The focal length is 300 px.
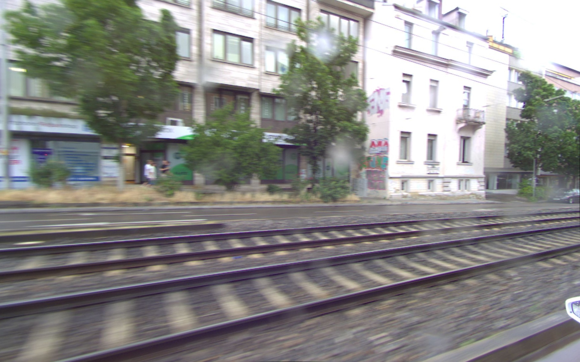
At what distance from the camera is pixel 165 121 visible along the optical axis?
51.4 ft

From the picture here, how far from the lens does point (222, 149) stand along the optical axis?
14739mm

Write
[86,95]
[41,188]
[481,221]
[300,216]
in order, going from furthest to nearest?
[86,95], [41,188], [481,221], [300,216]

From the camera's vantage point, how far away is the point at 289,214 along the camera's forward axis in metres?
10.1

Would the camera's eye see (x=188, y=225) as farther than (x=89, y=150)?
No

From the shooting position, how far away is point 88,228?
6782 millimetres

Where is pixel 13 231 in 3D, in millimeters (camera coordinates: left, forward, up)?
(5802, 6196, -965)

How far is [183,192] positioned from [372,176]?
15.1 m

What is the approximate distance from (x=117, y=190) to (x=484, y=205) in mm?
18408

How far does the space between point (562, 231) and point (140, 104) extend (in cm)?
1813

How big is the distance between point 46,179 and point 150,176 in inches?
181

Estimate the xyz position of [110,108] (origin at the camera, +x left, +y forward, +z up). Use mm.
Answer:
(8832, 14447, 3493)

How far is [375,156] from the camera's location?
23626 mm

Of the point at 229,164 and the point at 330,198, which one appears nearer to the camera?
the point at 229,164

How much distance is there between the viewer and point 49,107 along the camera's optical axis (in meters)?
15.4

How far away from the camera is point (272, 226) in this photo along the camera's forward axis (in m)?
8.38

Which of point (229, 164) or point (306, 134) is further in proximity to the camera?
point (306, 134)

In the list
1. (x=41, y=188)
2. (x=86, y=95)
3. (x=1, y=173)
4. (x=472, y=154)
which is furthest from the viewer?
(x=472, y=154)

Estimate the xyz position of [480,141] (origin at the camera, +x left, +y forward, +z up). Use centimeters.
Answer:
(-1766, 2790, 380)

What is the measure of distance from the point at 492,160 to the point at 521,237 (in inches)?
1257

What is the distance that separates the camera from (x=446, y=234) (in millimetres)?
7541

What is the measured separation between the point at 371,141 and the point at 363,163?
6.56 feet

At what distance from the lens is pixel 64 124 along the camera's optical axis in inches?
622
